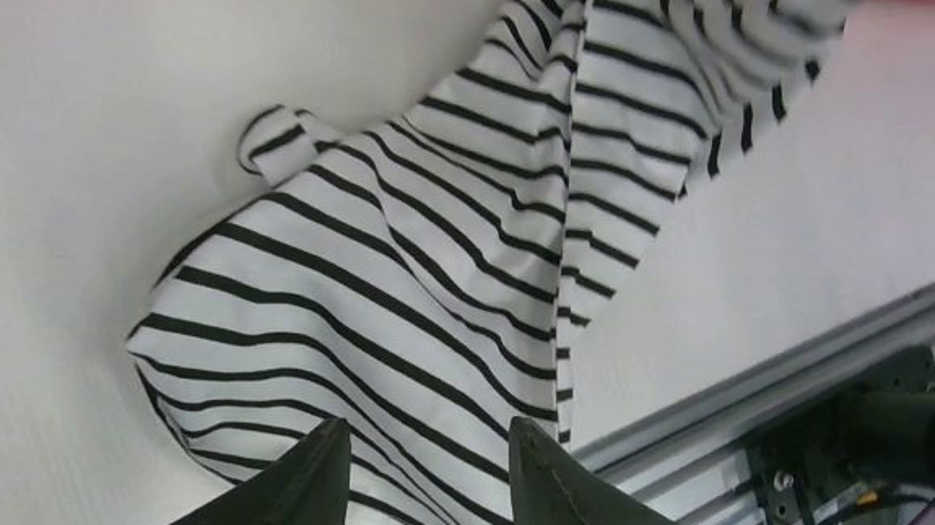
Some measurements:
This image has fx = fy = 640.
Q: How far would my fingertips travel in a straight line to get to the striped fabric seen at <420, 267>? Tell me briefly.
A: Close to 0.133 m.
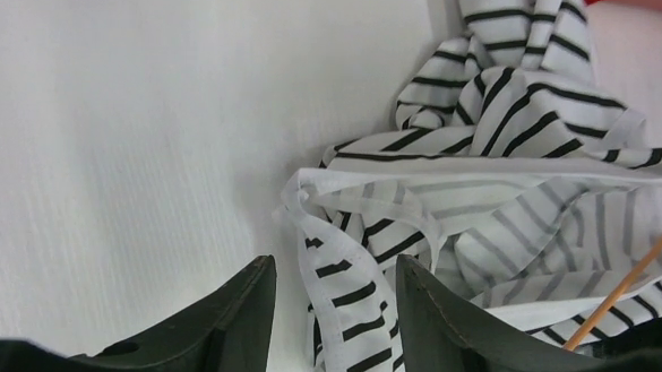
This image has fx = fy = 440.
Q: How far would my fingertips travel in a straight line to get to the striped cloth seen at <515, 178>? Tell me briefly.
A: Close to 0.137 m.
